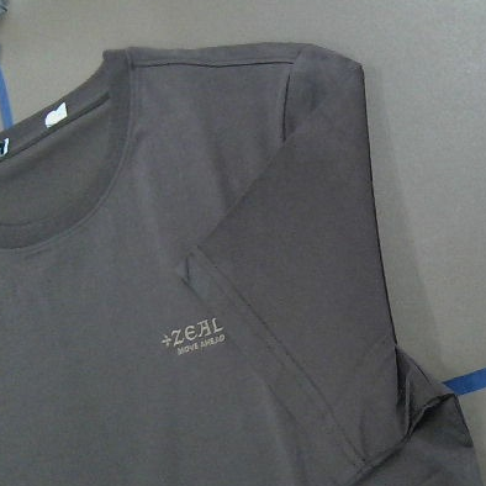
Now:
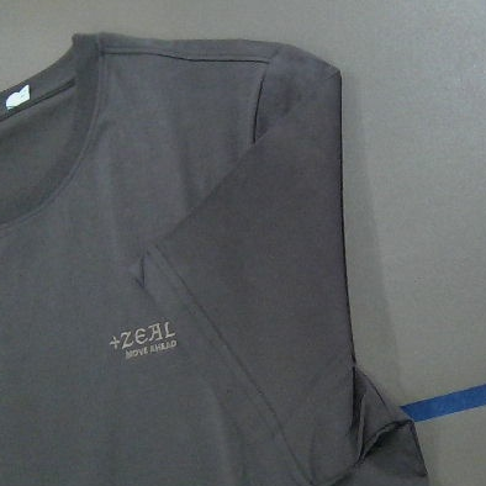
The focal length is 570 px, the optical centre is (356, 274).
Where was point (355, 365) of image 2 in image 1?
[397, 346]
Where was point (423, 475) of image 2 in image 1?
[469, 446]
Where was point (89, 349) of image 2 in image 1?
[143, 348]
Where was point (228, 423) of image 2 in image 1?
[280, 409]
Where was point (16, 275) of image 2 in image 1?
[68, 284]
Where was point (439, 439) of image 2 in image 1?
[482, 411]
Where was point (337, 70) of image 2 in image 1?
[359, 65]
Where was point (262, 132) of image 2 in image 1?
[290, 130]
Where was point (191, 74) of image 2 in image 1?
[219, 80]
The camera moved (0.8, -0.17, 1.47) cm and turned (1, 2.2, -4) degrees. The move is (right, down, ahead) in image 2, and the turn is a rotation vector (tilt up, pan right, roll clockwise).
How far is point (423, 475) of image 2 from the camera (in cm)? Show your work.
Same point in image 1: (469, 446)
Lens distortion: small
With the camera's turn undone = (469, 446) rotated by (-1, -2.2, 4) degrees = (434, 462)
Parallax in y = 462 - 475 = -13 px
Pixels from centre = 462 - 274 = 188 px
Depth = (focal length × move down - pixels from centre × move ahead) / parallax = (570 × (-0.17) - 188 × 1.47) / (-13) = (-96.9 - 276.36) / (-13) = -373.26 / (-13) = 28.7 cm
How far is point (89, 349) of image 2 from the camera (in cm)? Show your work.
Same point in image 1: (143, 348)
Lens distortion: small
With the camera's turn undone = (143, 348) rotated by (-1, -2.2, 4) degrees = (112, 343)
Parallax in x = 112 - 89 = 23 px
Pixels from centre = 112 - 356 = -244 px
Depth = (focal length × move right - pixels from centre × move ahead) / parallax = (570 × 0.8 - (-244) × 1.47) / 23 = (456 - (-358.68)) / 23 = 814.68 / 23 = 35.4 cm
